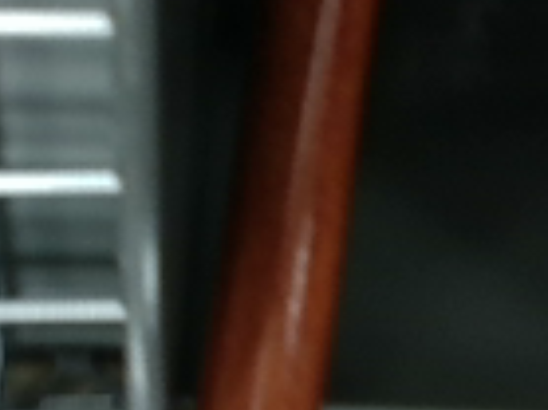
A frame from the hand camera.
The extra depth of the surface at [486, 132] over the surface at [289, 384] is 1.5 inches.
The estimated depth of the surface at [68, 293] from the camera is 9.3 inches.
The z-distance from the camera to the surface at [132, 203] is 2.7 inches.
